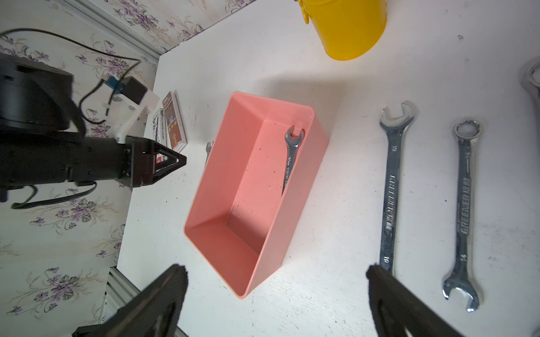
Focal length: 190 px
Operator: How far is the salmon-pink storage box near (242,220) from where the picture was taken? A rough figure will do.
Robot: Somewhere near 35cm.
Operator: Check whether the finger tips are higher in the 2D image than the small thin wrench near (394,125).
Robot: No.
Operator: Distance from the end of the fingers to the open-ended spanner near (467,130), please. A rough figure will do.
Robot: The open-ended spanner near (467,130) is 26cm away.
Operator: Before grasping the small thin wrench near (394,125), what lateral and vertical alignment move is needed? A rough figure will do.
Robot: Needs 16cm to the right and 3cm up to point at the small thin wrench near (394,125).
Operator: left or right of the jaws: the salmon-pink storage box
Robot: Looks like left.
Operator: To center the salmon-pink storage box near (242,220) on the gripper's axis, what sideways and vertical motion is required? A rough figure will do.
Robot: To center the salmon-pink storage box near (242,220) on the tool axis, the gripper moves 5cm to the left and 15cm down.
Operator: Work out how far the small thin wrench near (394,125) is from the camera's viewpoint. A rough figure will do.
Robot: 24cm, roughly.
